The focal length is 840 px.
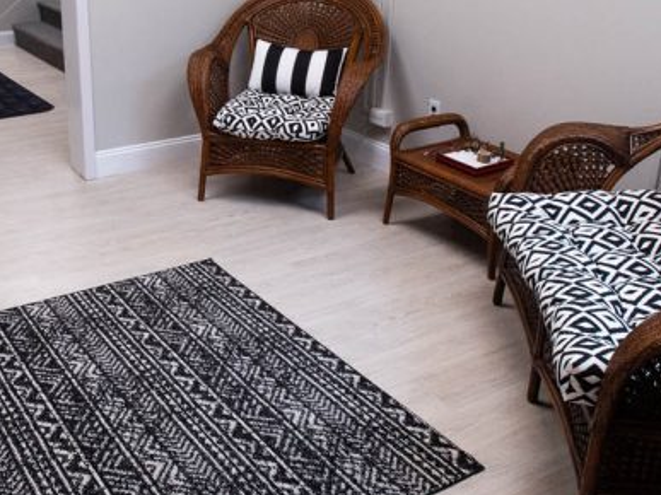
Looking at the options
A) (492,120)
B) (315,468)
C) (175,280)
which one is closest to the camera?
(315,468)

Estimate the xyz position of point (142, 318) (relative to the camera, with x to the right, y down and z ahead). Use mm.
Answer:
(-662, 245, 2911)

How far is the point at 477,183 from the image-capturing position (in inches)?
132

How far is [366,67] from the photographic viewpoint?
371 centimetres

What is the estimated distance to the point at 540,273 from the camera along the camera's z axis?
2.41 meters

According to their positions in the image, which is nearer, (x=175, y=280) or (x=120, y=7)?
(x=175, y=280)

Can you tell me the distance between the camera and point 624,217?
2773 mm

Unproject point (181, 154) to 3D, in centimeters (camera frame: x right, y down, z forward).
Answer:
(-80, -50, 438)

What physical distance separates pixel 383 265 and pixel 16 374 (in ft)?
4.85

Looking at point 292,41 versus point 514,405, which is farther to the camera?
point 292,41

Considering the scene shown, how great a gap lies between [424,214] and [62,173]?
5.94 feet

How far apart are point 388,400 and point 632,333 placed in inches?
34.1

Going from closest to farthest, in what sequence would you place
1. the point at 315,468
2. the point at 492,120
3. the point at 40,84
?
the point at 315,468
the point at 492,120
the point at 40,84

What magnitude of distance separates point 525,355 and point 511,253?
382mm

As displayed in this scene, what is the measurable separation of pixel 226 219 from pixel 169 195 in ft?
1.27

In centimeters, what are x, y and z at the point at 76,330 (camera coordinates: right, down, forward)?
(-87, 28, 281)

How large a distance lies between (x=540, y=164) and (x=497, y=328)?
57 cm

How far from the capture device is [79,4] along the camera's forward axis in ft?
12.2

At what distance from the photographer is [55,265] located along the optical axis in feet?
10.6

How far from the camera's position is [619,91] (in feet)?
10.6

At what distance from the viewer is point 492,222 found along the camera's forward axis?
9.20 ft

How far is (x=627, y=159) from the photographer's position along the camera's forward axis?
2969mm

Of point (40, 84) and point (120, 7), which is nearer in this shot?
point (120, 7)
